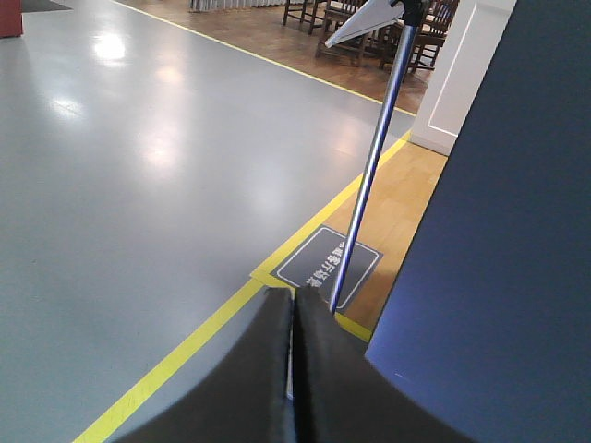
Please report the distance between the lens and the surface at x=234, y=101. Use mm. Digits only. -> 3112
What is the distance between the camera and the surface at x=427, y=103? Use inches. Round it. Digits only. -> 118
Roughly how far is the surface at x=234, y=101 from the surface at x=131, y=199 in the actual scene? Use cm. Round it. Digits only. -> 140
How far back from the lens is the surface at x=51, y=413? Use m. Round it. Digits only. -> 1.12
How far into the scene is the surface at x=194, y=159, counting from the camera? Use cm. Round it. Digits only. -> 233
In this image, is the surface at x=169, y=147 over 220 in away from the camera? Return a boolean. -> false
